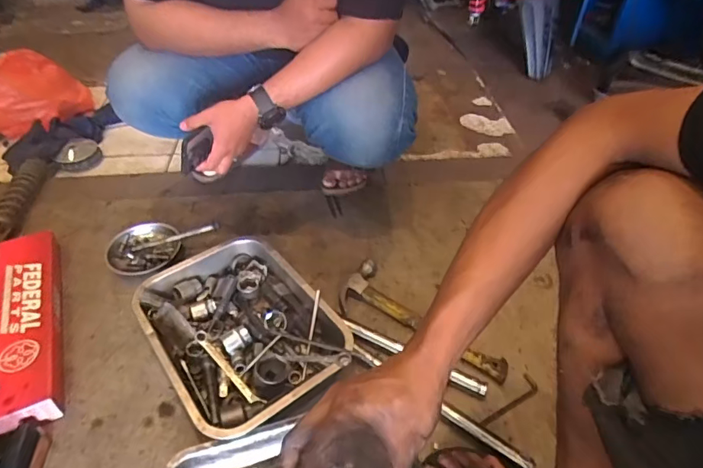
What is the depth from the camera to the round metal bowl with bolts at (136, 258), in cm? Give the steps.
Edges: (107, 249), (181, 249)
Actual size parallel to the image plane ≈ 15.3 cm
Size in the image = 181 − 107 = 74 px
Focal length ≈ 470 px
Distance from the camera = focal length × actual size / size in the image = 470 × 15.3 / 74 = 97.2 cm
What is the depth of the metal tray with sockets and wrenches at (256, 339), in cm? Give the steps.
Edges: (198, 254), (283, 413)
Actual size parallel to the image plane ≈ 30.6 cm
Size in the image = √((283 − 198)² + (413 − 254)²) = 180 px
Distance from the camera = focal length × actual size / size in the image = 470 × 30.6 / 180 = 79.9 cm
